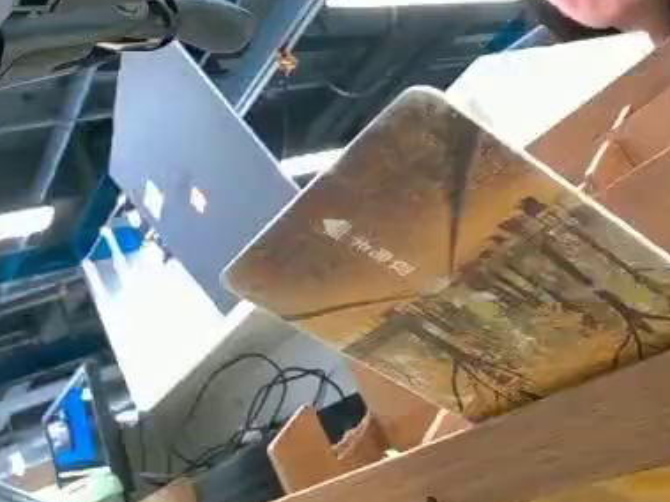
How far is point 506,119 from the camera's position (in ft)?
1.414

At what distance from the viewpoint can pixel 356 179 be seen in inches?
3.45

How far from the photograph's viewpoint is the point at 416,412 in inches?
9.34

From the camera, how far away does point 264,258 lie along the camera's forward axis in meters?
0.103
